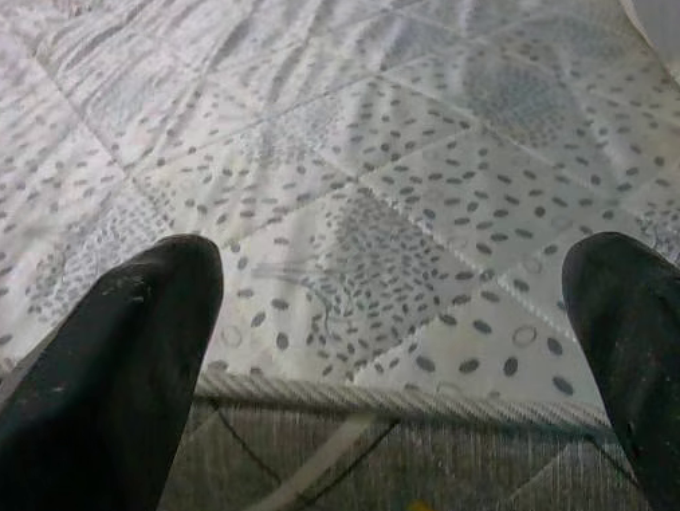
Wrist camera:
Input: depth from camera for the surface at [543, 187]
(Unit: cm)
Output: About 28.8 centimetres
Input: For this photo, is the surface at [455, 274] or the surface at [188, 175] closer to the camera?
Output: The surface at [455, 274]
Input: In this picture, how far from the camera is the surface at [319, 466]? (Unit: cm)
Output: About 21.4 centimetres
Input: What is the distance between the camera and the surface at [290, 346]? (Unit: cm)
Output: About 23.0 centimetres
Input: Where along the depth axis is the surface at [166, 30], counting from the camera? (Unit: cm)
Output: About 51.9 centimetres
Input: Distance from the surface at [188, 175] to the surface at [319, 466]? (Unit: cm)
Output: About 19.5 centimetres
